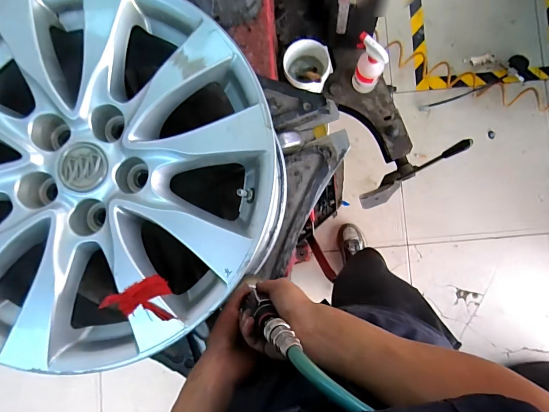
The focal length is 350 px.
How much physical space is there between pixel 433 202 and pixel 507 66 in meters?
0.574

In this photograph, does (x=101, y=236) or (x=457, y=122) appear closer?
(x=101, y=236)

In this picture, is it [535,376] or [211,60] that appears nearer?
[211,60]

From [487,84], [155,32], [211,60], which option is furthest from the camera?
[487,84]

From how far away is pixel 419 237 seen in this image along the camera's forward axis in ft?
4.312

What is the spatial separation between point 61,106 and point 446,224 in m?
1.290

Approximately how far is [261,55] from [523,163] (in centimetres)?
108.8

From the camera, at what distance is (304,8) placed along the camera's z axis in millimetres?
1062

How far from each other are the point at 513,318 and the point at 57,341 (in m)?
1.488

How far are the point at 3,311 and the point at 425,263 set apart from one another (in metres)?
1.258

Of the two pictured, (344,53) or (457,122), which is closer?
(344,53)

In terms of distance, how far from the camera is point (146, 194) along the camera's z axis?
0.426 meters

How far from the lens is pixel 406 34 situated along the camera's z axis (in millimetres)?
1321

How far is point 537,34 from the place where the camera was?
1.238 metres

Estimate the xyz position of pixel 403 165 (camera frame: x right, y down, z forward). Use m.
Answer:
(0.403, -0.127, 1.045)

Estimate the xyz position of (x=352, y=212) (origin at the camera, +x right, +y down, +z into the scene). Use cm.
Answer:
(30.9, 2.4, 134.0)

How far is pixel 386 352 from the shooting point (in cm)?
31.9

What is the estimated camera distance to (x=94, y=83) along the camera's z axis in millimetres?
432

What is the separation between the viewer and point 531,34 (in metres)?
1.238

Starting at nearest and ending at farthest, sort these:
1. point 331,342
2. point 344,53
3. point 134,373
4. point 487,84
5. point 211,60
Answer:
point 331,342 < point 211,60 < point 344,53 < point 487,84 < point 134,373

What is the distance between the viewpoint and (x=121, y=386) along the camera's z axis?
1.461 metres

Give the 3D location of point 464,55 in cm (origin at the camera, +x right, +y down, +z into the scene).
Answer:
(73.7, -58.2, 128.6)

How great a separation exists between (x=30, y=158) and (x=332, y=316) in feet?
1.334
